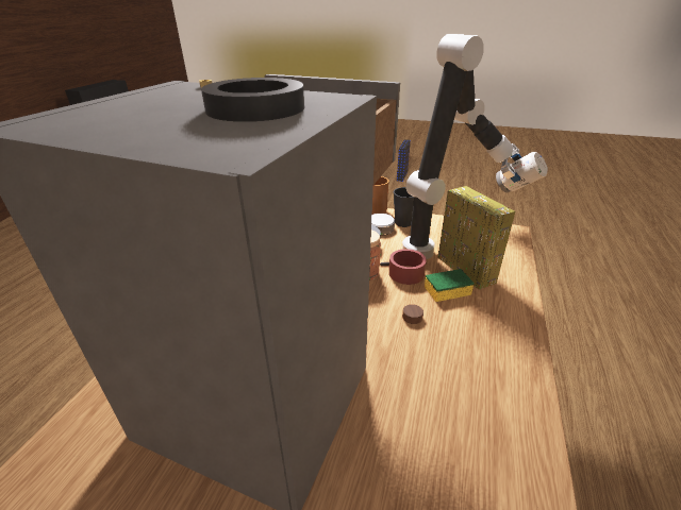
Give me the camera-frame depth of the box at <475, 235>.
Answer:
36.8 in
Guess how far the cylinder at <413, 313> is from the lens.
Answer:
34.2 in
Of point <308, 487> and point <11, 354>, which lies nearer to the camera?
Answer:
point <308, 487>
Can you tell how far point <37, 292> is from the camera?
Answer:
87.4 in
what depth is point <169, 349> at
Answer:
17.2 in
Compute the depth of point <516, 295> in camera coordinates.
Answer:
37.4 in
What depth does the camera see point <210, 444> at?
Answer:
20.9 in
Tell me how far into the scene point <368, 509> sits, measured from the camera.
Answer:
21.9 in
